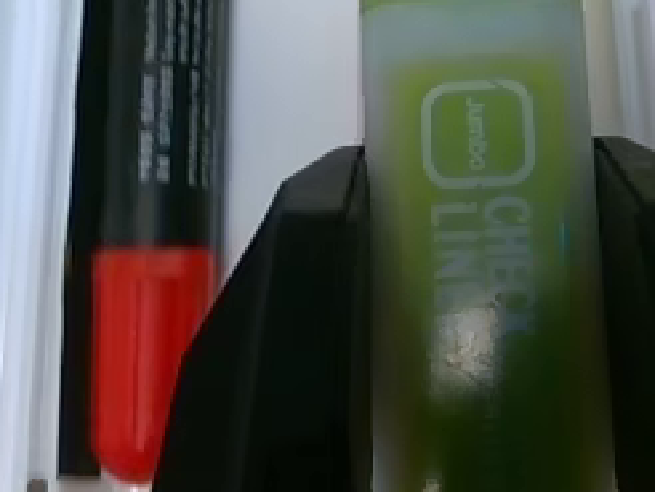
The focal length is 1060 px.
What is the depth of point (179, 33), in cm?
15.7
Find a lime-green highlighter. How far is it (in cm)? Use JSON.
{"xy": [485, 259], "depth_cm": 10.5}
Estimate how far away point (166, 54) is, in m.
0.15
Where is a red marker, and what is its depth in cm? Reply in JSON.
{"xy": [153, 264], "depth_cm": 14.6}
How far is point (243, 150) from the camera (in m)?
0.17
